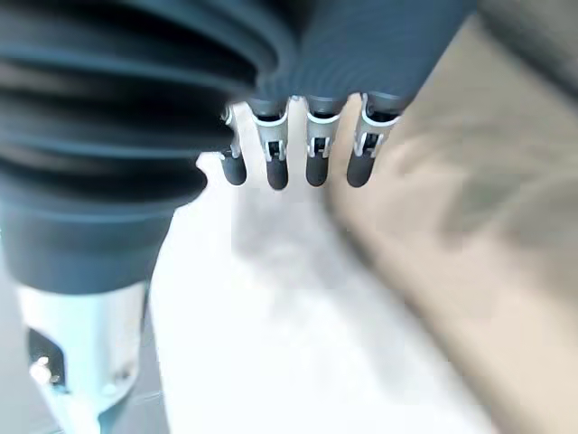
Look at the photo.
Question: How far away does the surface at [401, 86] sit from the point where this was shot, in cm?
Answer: Its depth is about 7.8 cm.

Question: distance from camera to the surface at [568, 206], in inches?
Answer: It's roughly 5.2 in from the lens.

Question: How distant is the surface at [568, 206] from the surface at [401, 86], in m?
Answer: Close to 0.119 m.

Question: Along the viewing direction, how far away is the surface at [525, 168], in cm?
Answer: 14.6 cm from the camera.

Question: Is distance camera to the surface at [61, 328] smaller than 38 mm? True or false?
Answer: false

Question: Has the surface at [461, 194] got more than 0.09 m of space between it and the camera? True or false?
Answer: true

